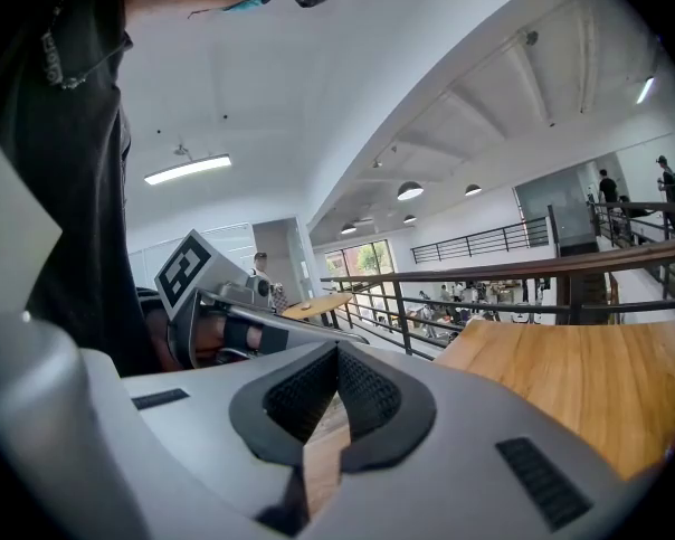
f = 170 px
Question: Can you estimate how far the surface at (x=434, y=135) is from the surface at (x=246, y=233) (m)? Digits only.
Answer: 4.23

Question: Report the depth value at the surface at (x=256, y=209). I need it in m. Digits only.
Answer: 2.71

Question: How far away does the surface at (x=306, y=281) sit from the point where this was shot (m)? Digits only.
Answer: 3.26

